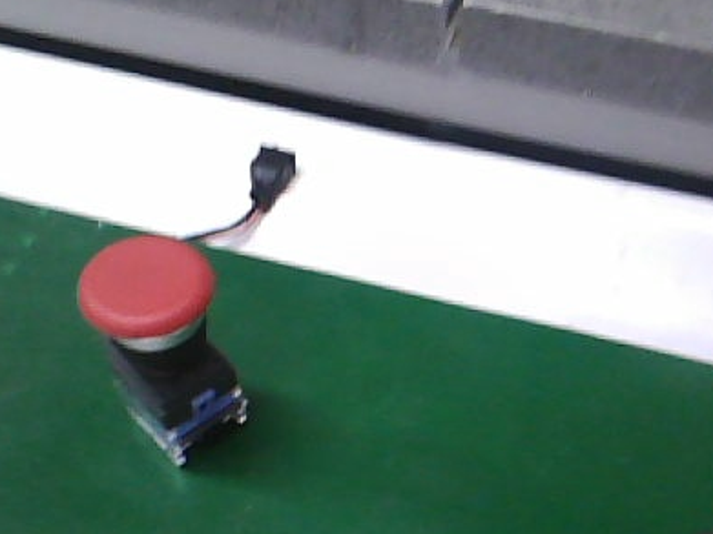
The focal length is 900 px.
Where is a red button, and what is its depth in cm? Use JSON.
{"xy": [148, 283], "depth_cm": 25.9}
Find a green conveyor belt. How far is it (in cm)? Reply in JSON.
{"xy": [460, 500], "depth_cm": 30.1}
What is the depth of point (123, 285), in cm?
25.8
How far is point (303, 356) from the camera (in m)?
0.33
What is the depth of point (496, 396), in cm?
32.6
